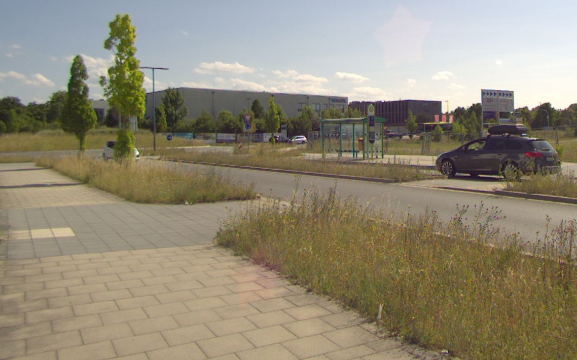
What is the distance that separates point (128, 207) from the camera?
11.4 m

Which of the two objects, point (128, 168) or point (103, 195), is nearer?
point (103, 195)

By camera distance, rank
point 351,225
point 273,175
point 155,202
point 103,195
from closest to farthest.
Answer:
point 351,225 < point 155,202 < point 103,195 < point 273,175

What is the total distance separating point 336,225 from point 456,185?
684cm

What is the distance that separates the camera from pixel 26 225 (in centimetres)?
920

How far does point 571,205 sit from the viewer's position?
9.48 metres

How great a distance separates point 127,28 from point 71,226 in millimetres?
12321

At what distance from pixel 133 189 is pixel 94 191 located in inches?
87.5

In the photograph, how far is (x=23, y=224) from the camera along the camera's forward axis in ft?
30.2

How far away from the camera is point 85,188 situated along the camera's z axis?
622 inches

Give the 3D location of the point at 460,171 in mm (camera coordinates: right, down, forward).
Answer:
(6624, -297, 18560)

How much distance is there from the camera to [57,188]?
1563cm

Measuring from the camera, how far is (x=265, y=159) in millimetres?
24197

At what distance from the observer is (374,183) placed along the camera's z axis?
14.8 m

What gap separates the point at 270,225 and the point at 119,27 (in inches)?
577

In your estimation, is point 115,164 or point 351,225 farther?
point 115,164

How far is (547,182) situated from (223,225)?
8.16m

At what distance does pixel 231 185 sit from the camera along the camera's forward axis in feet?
44.1

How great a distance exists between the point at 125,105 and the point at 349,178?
29.5 feet

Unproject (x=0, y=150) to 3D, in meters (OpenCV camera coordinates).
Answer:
(-21.91, -2.29, 41.62)

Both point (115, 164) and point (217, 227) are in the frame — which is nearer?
point (217, 227)

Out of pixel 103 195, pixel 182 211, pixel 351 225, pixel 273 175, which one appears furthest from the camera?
pixel 273 175

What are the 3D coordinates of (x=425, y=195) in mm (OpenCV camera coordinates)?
(3391, 360, 12024)
